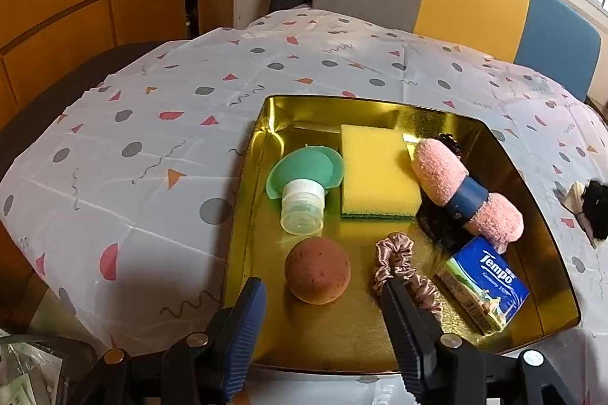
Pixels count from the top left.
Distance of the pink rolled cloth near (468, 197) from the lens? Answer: It's roughly 23.1 cm from the lens.
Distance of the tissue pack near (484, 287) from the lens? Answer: It's roughly 19.6 cm from the lens.
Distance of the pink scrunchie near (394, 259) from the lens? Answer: It's roughly 22.6 cm from the lens.
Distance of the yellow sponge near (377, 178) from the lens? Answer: It's roughly 25.4 cm from the lens.
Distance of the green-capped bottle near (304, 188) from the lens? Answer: It's roughly 23.7 cm from the lens.
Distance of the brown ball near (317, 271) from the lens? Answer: It's roughly 17.4 cm from the lens.
